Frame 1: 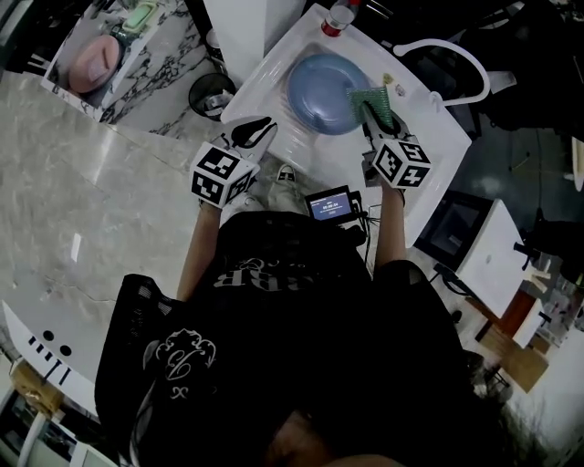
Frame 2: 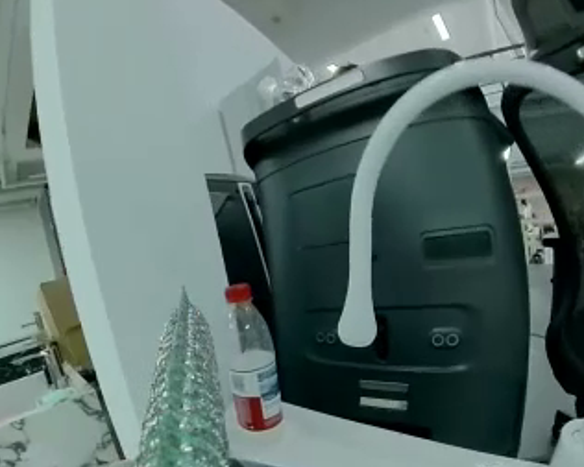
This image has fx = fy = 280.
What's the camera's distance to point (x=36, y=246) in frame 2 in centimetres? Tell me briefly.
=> 257.1cm or so.
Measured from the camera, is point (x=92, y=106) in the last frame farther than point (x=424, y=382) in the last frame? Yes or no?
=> No.
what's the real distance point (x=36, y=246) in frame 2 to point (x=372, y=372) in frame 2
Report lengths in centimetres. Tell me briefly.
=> About 387.6cm.
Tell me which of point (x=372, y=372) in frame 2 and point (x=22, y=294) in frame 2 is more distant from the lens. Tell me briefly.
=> That's point (x=22, y=294) in frame 2.
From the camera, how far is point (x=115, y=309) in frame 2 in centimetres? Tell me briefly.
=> About 32.7cm.
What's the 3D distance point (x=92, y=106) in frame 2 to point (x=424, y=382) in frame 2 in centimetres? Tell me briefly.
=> Looks like 75.1cm.
